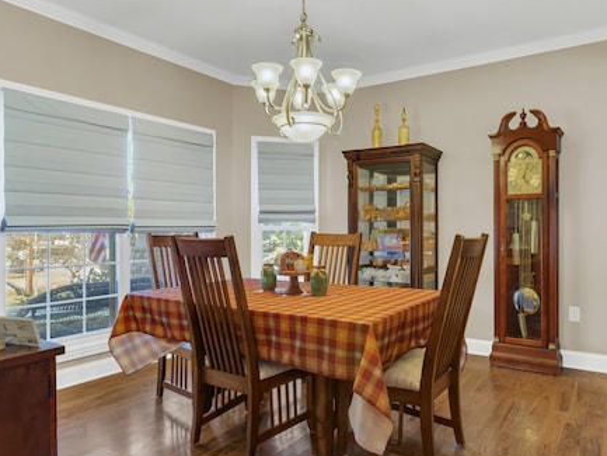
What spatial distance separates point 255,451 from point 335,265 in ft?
4.61

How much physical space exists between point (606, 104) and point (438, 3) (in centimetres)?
154

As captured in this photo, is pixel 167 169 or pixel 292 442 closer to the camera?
pixel 292 442

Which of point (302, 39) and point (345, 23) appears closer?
point (302, 39)

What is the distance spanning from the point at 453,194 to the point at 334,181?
3.97ft

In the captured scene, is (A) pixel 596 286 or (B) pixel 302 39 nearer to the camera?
(B) pixel 302 39

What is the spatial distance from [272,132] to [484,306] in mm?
2585

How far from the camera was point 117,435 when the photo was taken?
2.61 metres

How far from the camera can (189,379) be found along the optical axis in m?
3.40

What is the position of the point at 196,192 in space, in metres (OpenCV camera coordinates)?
(-0.94, -0.31, 4.35)

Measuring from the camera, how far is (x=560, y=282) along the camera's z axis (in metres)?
3.69

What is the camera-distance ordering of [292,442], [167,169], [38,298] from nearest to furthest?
[292,442] → [38,298] → [167,169]

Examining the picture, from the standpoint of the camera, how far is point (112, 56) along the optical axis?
3.75 meters

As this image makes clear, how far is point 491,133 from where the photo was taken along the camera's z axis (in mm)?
3979

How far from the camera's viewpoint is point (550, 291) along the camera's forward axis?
351 cm

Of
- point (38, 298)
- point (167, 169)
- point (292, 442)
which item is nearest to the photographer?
point (292, 442)

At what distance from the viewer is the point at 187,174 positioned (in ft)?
14.0

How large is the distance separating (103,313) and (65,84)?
5.57ft

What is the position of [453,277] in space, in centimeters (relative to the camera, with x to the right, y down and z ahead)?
(62, 20, 194)

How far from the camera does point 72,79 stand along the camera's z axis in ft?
11.5

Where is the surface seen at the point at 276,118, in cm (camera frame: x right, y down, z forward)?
(-15, -62, 273)

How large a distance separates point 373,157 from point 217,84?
1.64 meters

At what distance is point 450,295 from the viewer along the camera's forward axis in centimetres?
197
